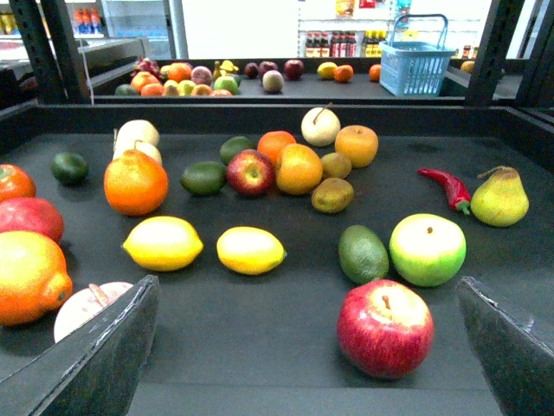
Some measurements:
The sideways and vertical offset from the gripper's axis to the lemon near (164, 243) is 5.7 in to the left and 6.9 in down.
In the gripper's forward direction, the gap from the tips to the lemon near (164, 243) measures 10.6 in.
